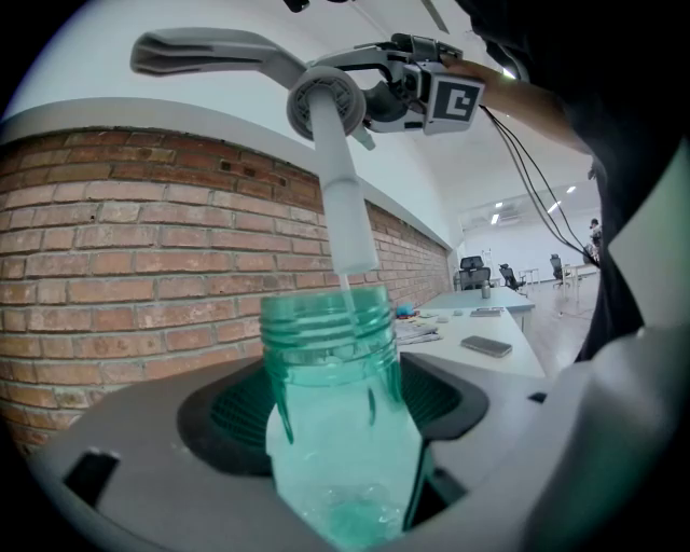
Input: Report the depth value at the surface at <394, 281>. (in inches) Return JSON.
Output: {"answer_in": 37.9}
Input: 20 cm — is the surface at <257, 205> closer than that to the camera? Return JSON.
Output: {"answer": false}
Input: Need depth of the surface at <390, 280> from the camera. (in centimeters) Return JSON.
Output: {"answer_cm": 93.3}
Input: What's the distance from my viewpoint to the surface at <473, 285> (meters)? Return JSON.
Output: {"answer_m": 1.976}
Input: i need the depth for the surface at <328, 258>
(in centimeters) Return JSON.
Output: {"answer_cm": 60.9}
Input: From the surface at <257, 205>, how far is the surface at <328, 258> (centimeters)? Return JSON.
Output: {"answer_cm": 30.4}
